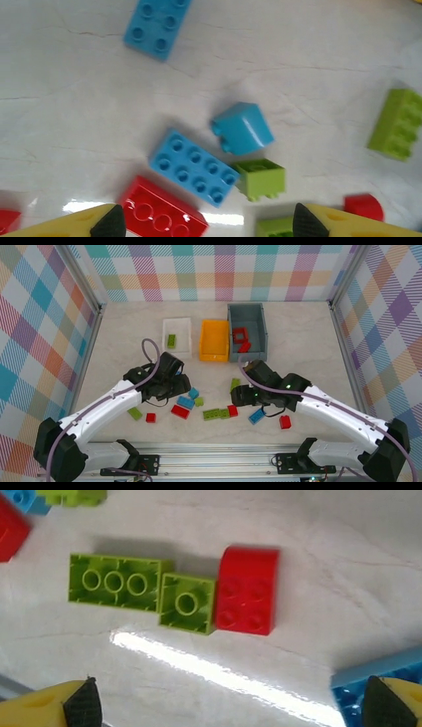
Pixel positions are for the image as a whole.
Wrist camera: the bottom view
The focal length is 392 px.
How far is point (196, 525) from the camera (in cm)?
24.5
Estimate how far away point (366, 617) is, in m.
0.22
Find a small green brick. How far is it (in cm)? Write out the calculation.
Location: (188, 603)
Edge pixels: (184, 629), (190, 576)
Span in the image = sqrt((190 - 184)**2 + (629 - 576)**2) = 53 px
Actual span ~ 3.1 cm
Depth = focal length * actual span / span in the image = 392 * 3.1 / 53 = 22.9 cm
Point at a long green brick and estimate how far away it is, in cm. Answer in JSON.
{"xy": [122, 582], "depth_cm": 23.6}
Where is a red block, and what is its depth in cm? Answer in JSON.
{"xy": [247, 589], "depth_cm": 21.8}
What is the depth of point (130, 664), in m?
0.26
